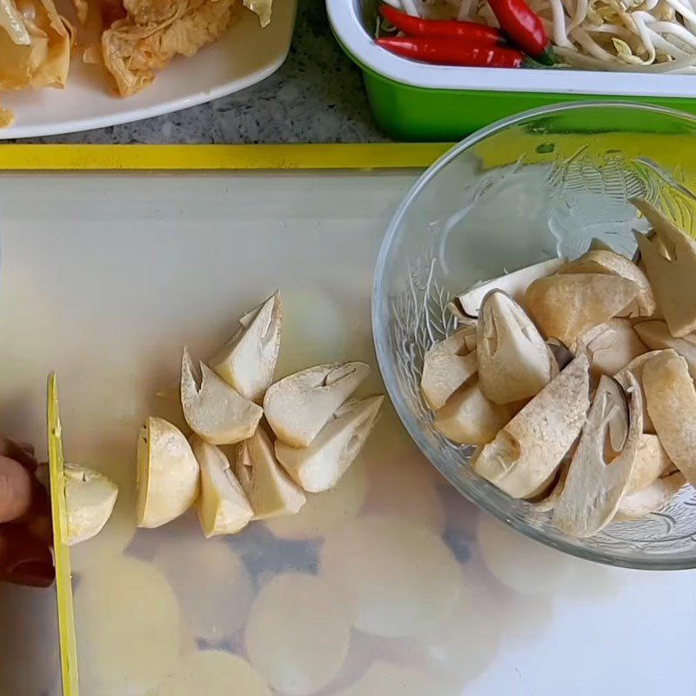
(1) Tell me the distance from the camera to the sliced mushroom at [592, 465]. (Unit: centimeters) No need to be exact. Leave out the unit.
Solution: 38
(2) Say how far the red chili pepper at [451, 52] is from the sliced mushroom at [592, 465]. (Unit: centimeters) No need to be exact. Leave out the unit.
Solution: 15
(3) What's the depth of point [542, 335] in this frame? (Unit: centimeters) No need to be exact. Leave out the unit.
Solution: 41
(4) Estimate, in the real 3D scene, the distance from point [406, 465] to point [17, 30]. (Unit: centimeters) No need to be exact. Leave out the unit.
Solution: 19
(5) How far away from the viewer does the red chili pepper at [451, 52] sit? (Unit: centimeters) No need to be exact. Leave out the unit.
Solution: 45
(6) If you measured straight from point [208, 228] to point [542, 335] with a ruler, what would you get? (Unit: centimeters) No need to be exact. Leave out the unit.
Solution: 13
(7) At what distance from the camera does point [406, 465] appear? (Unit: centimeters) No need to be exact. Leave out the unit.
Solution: 44
